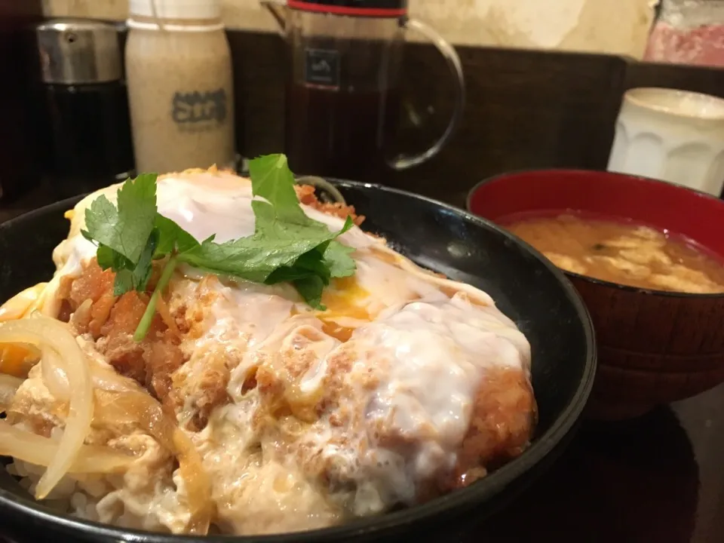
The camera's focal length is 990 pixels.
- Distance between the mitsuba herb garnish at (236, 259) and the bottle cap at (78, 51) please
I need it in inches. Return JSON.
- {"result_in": 8.8}
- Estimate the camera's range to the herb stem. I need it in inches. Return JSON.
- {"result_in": 12.3}
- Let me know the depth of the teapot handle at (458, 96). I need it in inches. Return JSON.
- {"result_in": 19.7}
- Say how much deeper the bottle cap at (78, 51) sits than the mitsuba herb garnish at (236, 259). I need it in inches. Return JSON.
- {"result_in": 6.7}
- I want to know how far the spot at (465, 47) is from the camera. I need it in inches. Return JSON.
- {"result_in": 20.5}
